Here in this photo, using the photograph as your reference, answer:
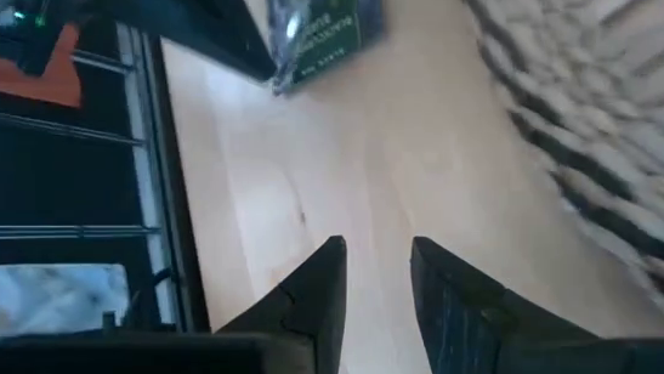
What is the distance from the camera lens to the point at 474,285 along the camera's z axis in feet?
0.244

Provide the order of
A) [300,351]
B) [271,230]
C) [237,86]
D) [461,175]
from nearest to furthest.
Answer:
1. [300,351]
2. [461,175]
3. [271,230]
4. [237,86]

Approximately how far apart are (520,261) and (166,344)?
4.14 inches

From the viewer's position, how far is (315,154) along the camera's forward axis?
175 millimetres

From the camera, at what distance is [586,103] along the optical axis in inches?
3.96

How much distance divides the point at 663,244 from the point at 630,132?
1.08 inches

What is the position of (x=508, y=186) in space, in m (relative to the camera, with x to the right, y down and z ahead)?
(0.053, 0.000, 0.117)

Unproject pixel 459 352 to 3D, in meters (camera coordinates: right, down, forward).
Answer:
(0.024, 0.031, 0.072)

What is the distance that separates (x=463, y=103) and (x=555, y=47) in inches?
1.20

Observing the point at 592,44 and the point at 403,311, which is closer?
the point at 592,44

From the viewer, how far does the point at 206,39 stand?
0.523ft

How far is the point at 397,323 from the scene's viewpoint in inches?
5.56

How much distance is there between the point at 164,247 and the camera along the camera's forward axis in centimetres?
25.7

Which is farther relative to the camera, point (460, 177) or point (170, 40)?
point (170, 40)

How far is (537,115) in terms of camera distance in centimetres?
11.0

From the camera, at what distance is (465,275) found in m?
0.080

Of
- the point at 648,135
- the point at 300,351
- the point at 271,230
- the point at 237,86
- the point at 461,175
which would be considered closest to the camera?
the point at 300,351

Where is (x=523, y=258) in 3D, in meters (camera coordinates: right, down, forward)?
(0.056, 0.021, 0.113)

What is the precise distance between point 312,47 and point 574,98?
110mm

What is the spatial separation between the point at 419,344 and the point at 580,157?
0.079 metres

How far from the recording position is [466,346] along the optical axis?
69mm

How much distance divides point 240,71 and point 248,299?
0.111m

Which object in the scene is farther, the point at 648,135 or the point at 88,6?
the point at 88,6
